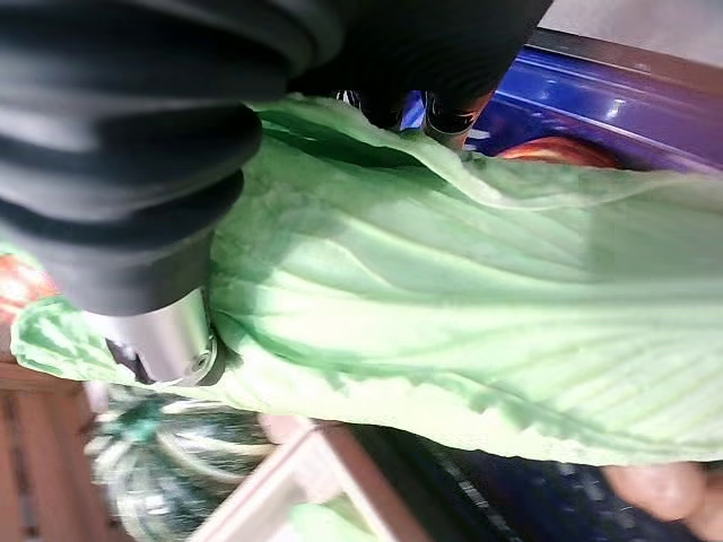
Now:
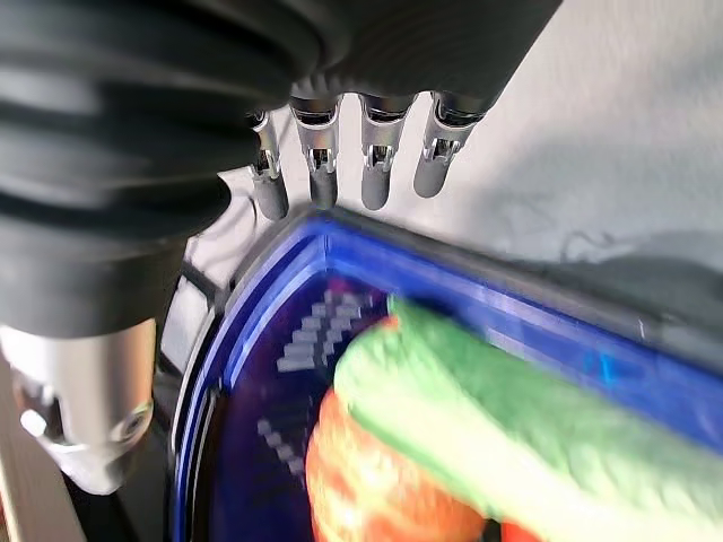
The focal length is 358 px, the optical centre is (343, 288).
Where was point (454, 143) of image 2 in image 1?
moved
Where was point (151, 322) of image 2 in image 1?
on the gripper
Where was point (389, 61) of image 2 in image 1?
on the gripper
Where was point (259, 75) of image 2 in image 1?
on the gripper
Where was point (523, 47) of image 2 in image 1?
on the gripper
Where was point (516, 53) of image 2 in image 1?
on the gripper
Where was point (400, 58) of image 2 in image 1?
on the gripper
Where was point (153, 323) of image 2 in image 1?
on the gripper
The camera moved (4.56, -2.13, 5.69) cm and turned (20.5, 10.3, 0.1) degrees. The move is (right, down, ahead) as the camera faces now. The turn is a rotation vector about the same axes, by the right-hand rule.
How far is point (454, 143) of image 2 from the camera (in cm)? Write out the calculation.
Same point in image 1: it moved, so can't triangulate
Estimated depth ≈ 14.2 cm
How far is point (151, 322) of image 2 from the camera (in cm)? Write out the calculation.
Same point in image 1: it moves with the camera, so can't triangulate
Estimated depth ≈ 5.9 cm
